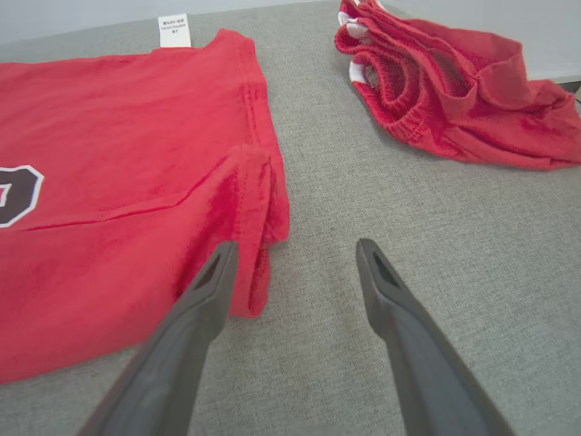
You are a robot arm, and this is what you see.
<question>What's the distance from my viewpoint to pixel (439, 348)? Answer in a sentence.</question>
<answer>The z-distance from the camera to pixel (439, 348) is 6.4 cm.</answer>
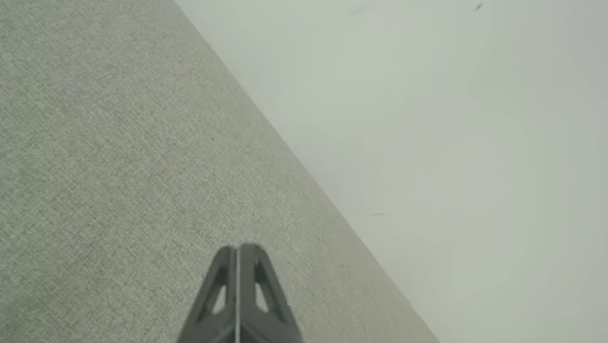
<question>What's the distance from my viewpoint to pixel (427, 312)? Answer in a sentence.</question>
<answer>The z-distance from the camera to pixel (427, 312) is 77.0 cm.</answer>
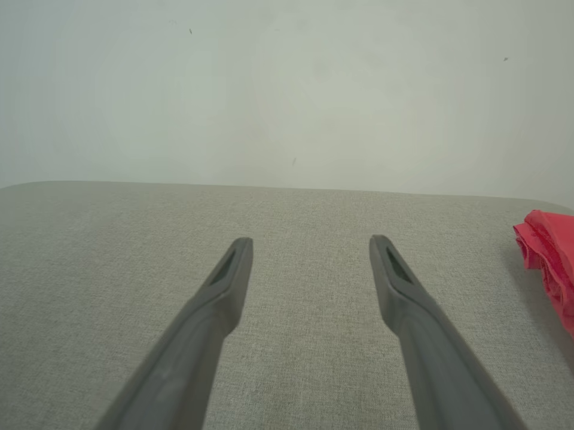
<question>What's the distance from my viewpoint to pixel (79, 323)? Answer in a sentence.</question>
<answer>The z-distance from the camera to pixel (79, 323) is 25.0 cm.</answer>
